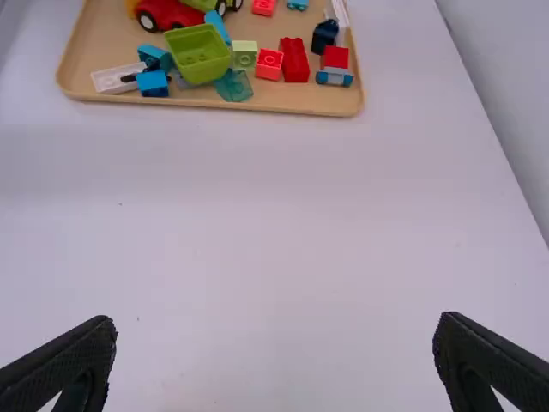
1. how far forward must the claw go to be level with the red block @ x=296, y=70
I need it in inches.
Roughly 16 in
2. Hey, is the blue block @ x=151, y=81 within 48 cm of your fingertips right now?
Yes
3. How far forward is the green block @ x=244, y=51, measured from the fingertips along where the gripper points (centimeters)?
Roughly 39 cm
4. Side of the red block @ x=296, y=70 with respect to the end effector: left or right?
Right
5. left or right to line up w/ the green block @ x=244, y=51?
Left
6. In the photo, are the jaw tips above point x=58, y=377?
Yes
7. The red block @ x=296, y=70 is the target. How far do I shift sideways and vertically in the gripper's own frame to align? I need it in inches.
1 in to the right; 2 in up
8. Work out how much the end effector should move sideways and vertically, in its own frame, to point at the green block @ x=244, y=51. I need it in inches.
2 in to the left; 3 in up
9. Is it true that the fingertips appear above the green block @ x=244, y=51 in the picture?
No
